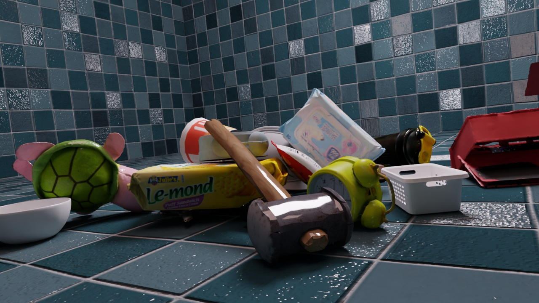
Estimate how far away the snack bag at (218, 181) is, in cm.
61.9
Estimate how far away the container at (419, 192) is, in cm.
53.4
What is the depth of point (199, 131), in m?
0.88
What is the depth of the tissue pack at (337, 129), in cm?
72.0
